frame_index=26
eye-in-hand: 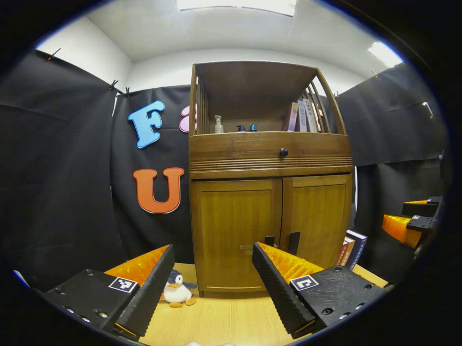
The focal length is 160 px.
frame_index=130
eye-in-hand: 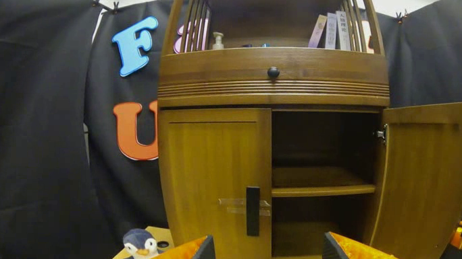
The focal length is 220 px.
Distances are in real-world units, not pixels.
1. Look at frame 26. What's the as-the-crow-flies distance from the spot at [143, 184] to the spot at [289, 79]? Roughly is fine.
Around 988 mm
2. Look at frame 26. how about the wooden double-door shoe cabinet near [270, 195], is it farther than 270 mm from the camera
Yes
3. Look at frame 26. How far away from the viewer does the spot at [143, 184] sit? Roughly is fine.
Around 789 mm
